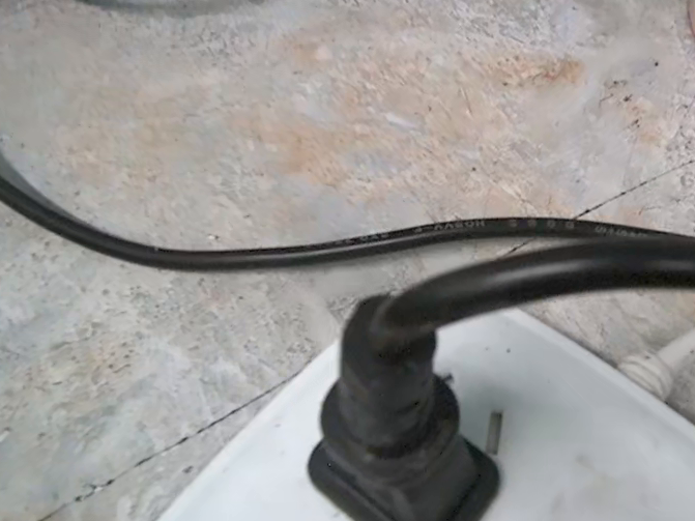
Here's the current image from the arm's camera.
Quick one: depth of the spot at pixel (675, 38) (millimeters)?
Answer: 204 mm
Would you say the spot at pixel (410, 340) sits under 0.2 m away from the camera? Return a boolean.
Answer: true
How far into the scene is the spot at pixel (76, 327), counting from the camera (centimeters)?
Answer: 18.3 cm
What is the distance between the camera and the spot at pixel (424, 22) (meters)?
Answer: 0.225 m
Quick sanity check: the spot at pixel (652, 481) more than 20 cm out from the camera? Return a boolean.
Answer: false
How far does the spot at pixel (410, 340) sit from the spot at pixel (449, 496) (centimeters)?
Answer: 3.4 cm
